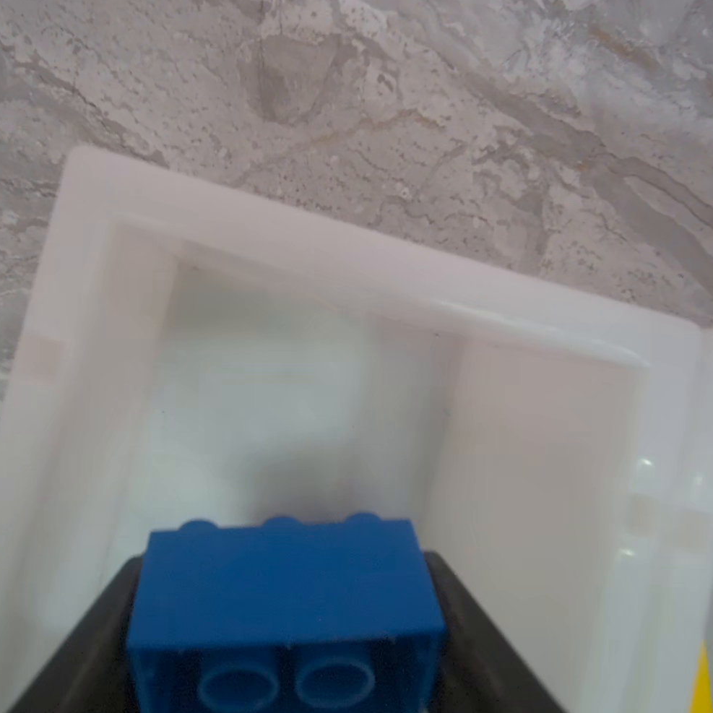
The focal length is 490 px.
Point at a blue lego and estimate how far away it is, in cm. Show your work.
Position in the image: (288, 624)
Edge pixels: (128, 637), (443, 624)
Apparent size = √((443 − 128)² + (637 − 624)²) = 315 px
Physical size ≈ 4.5 cm
Depth = focal length × physical size ÷ apparent size = 490 × 4.5 ÷ 315 = 7.0 cm
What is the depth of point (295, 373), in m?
0.16
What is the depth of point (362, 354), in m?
0.16
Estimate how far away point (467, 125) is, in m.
0.17
